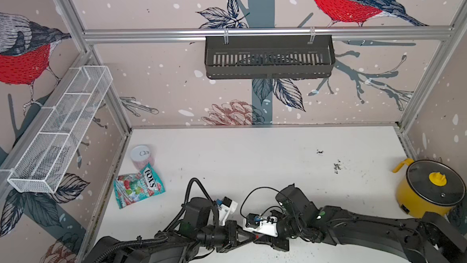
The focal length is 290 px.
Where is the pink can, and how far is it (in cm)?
(140, 155), 107.1 cm
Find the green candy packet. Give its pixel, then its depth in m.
(128, 188), 0.994 m
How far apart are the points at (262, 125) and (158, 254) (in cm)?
81.5
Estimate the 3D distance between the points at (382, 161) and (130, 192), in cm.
93.2
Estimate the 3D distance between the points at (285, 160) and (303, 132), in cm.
19.1
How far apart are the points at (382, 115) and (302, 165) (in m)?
0.434
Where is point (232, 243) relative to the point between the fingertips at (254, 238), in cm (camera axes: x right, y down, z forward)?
-5.8, -1.3, -8.7
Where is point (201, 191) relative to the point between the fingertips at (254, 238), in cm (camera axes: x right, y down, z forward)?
-15.4, -13.5, 0.0
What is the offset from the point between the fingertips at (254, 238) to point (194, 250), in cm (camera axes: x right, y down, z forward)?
-14.6, -1.5, -14.7
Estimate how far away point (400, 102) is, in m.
1.198
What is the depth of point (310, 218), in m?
0.697
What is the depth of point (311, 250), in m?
0.891
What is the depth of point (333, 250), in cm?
89.3
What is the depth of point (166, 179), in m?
1.062
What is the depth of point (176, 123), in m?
1.268
